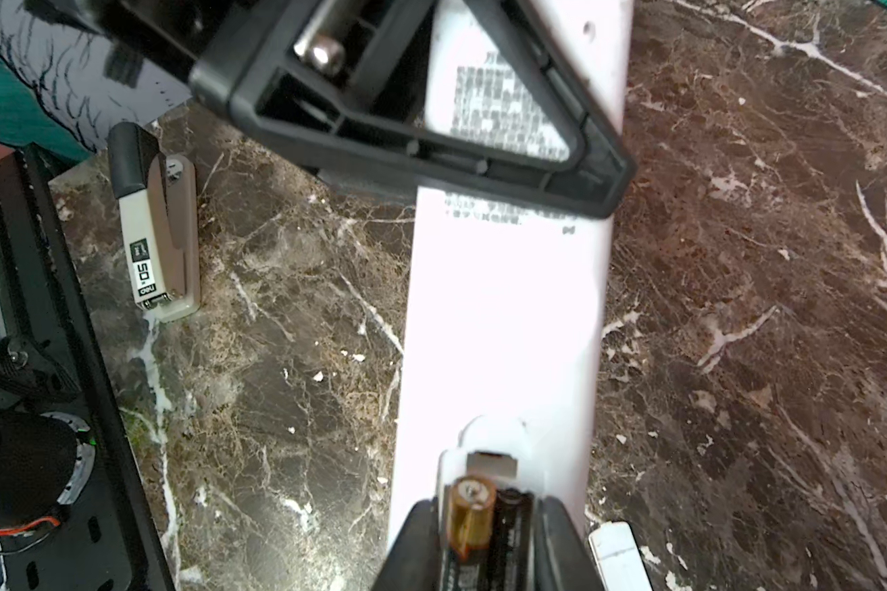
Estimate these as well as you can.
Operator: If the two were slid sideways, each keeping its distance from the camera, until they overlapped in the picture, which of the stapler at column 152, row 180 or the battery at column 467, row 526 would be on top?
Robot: The battery.
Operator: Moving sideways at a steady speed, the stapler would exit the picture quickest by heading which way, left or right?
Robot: Left.
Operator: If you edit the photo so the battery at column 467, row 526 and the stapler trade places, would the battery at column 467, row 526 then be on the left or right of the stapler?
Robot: Left.
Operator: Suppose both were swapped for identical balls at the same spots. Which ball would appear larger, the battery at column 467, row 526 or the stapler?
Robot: The battery.
